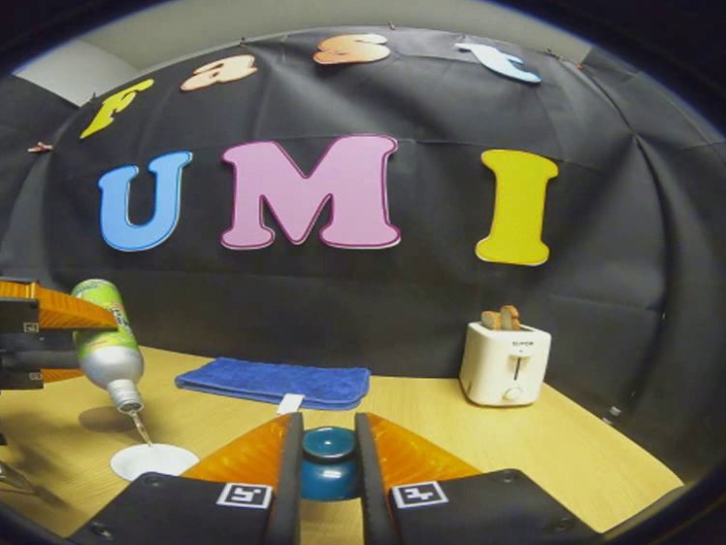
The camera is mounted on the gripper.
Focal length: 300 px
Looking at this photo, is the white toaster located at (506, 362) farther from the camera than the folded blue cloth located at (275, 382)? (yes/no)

No.

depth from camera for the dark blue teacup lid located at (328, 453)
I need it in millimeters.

100 millimeters.

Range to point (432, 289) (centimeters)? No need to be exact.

52 centimeters.

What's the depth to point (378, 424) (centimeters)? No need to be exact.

12 centimeters.

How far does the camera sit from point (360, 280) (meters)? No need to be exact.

0.53 meters.

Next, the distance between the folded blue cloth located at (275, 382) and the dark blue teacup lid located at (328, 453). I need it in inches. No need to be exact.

16 inches.

